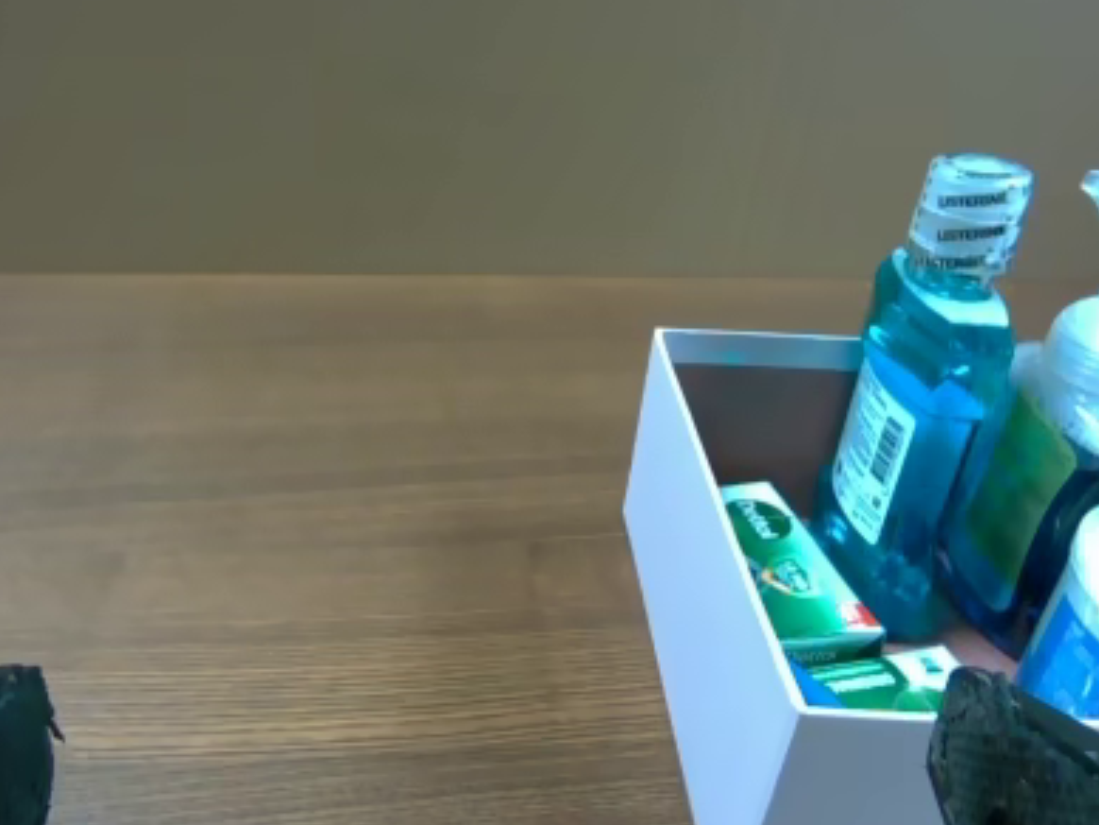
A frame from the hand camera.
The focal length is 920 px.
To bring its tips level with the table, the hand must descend 17 centimeters.
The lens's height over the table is 25 centimeters.
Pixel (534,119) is 11 centimeters above the table.
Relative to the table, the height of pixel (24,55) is 13 centimeters.
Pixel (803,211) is 5 centimeters above the table.
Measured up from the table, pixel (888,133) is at 10 centimeters.
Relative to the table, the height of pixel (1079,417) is 10 centimeters.
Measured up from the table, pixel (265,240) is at 2 centimeters.
